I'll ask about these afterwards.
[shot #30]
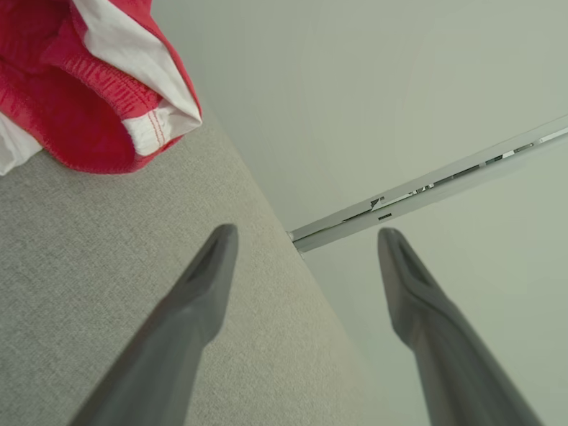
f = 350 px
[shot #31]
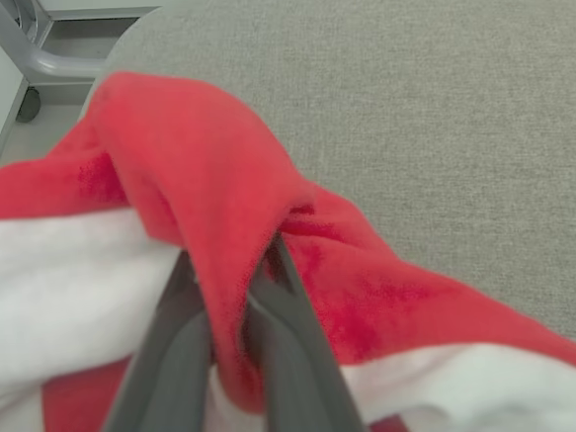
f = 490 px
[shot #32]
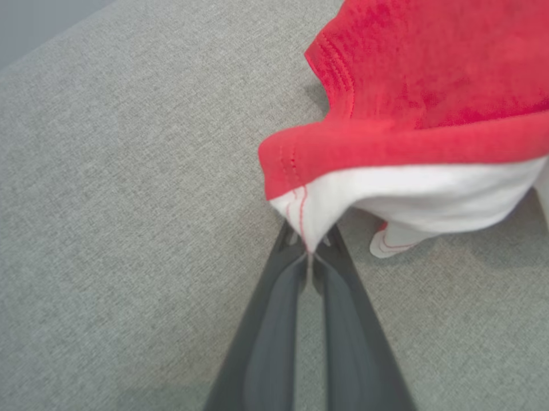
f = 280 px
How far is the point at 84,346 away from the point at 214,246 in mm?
About 77 millimetres.
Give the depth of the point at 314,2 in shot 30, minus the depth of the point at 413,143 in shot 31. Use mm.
455 millimetres.
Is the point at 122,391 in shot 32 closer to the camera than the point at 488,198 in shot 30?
Yes.
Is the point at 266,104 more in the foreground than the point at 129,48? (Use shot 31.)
Yes.
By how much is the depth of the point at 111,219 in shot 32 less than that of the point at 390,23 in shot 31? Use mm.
149 millimetres.
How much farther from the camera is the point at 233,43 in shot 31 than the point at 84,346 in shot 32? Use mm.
174 millimetres.
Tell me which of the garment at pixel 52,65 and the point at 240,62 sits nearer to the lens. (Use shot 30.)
The garment at pixel 52,65.
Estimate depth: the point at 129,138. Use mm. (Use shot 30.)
About 212 millimetres.
